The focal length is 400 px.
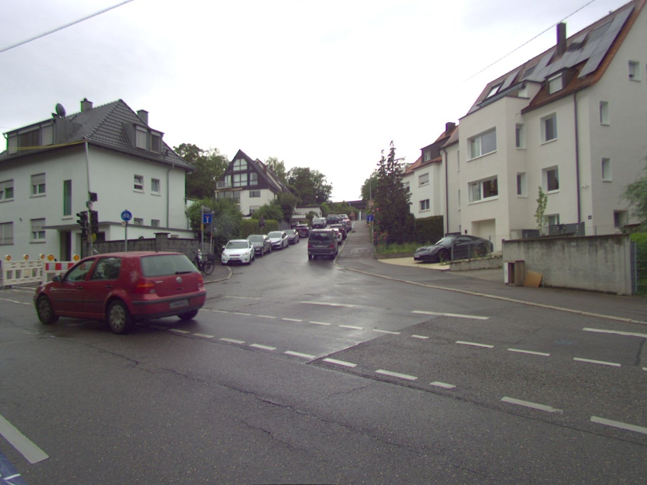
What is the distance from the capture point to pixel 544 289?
1238cm

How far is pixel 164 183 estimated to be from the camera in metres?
28.8

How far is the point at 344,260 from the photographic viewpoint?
27.6 m

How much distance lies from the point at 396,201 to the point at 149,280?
2731cm

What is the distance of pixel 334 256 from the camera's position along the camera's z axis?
27.9 meters

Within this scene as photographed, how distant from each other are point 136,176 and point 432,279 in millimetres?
20919

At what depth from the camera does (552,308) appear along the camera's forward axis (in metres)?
8.78

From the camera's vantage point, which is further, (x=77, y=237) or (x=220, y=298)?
(x=77, y=237)

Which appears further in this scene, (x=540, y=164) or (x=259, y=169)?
(x=259, y=169)

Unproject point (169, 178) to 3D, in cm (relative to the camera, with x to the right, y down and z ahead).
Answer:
(-1145, -463, 2934)

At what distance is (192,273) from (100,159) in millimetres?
22097

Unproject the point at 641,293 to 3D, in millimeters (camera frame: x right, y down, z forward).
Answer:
(8000, 1253, 10698)

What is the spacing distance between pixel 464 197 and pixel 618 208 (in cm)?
893

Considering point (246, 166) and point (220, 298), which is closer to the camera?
point (220, 298)

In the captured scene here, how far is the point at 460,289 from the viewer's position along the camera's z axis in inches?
490

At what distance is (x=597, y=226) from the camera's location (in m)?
22.1

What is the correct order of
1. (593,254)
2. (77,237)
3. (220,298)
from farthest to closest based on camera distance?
(77,237), (593,254), (220,298)

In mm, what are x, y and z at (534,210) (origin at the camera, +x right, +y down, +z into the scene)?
(12885, -1925, 25587)

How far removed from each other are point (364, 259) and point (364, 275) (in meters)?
9.88

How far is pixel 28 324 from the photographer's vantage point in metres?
8.19

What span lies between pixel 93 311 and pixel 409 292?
823cm

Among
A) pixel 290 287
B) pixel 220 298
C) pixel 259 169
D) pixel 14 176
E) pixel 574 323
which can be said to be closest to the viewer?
pixel 220 298

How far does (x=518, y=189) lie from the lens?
25847 mm
